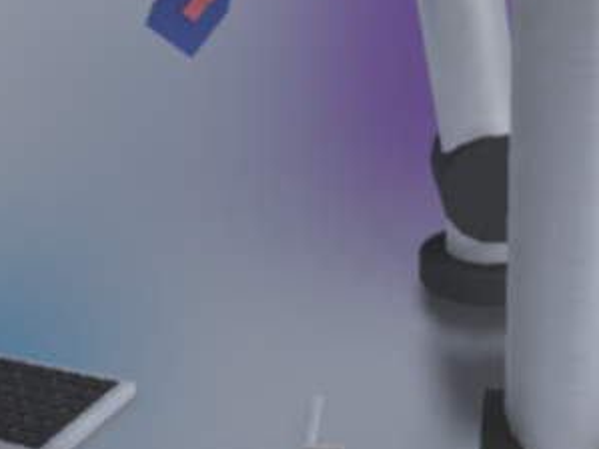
Q: Estimate depth: the spot at column 49, row 129.
A: 1.77 metres
Q: how far is it the spot at column 583, row 209 to the spot at column 49, row 129
A: 1.41 metres
Q: Please tell me the depth of the spot at column 499, row 49 as seen from the camera.
A: 1.01 metres
Q: From where this photo was taken, how far away is the spot at column 583, row 209?
A: 0.48 metres
Q: Give me the range from the camera to the spot at column 375, row 9.
A: 2.77 metres
